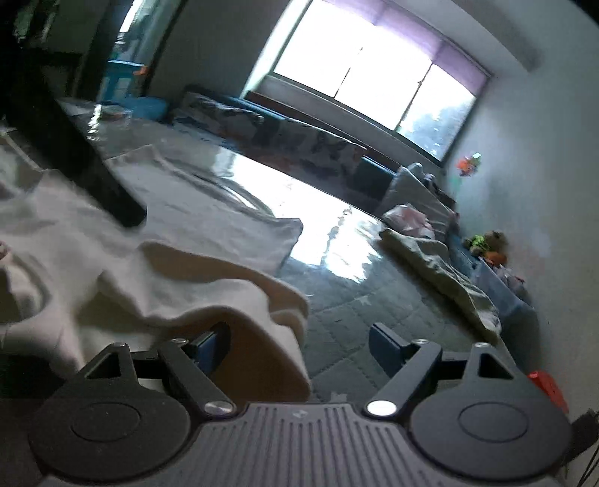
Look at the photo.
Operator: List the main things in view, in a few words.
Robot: Black gripper, pale cloth, shiny table, sofa, cushions, window, soft toy
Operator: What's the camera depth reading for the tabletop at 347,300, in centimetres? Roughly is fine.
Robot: 30 cm
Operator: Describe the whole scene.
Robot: A wrist or gripper camera looks across a shiny grey surface with light-coloured cloth lying on it, in a dim room. Behind it is a dark sofa with patterned cushions under a wide, bright window. Black gripper parts fill the bottom edge, and a soft toy and other household items sit along the wall on the right.
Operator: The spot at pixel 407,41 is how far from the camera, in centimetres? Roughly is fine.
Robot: 197 cm
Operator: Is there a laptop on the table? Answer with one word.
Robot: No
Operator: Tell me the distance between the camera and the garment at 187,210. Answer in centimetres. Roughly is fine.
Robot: 30 cm
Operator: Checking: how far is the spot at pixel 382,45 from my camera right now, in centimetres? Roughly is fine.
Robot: 204 cm
